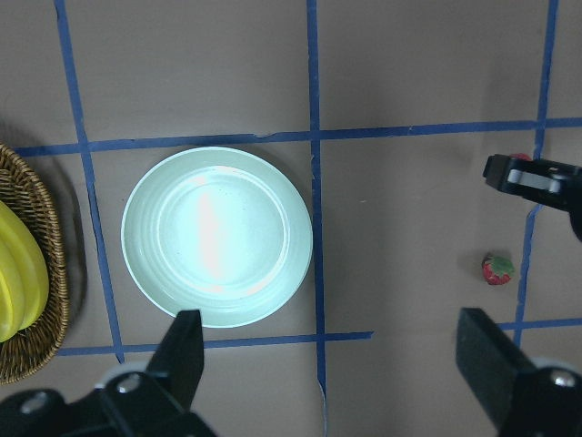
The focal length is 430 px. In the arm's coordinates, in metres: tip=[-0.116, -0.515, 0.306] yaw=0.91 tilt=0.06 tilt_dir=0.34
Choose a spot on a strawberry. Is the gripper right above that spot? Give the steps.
Strawberry: pixel (497, 268)
Where the gripper would land: (300, 185)
Error right in the image ≈ 0.217 m
Error up in the image ≈ -0.095 m
Image right, in the arm's axes = (cos(yaw), sin(yaw)) = (cos(0.91), sin(0.91)) = (0.614, 0.790)
Image up, in the arm's axes = (-sin(yaw), cos(yaw)) = (-0.790, 0.614)
Move = error right × image right + error up × image up = 0.217 × (0.614, 0.790) + (-0.095) × (-0.790, 0.614) = (0.208, 0.113) m
Target = tip + move = (-0.116, -0.515) + (0.208, 0.113) = (0.092, -0.402) m
Length of the move = √(0.208² + 0.113²) = 0.237 m
Lined up (within 0.02 m)? 0.237 ≥ 0.02, so no
